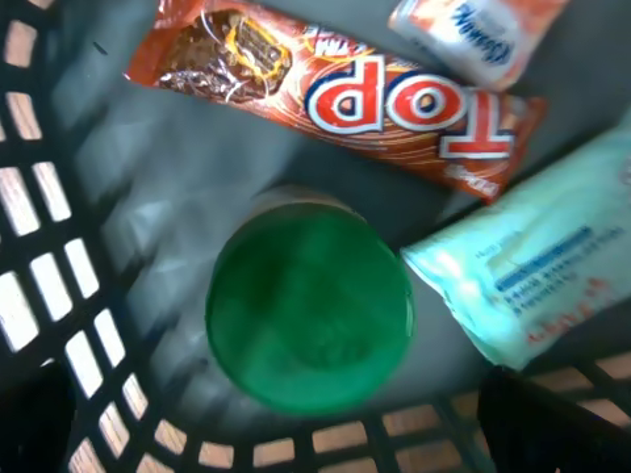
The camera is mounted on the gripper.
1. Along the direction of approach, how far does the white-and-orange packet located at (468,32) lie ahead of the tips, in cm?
Looks like 11.9 cm.
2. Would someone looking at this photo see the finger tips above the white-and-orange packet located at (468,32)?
No.
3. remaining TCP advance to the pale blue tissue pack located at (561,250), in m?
Roughly 0.098 m.
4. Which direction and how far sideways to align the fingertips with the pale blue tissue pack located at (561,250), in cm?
For the pale blue tissue pack located at (561,250): 13.0 cm to the right.
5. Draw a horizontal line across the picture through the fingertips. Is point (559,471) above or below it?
Point (559,471) appears below the fingertips in the picture.
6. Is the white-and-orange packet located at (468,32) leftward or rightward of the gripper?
I'd say right.
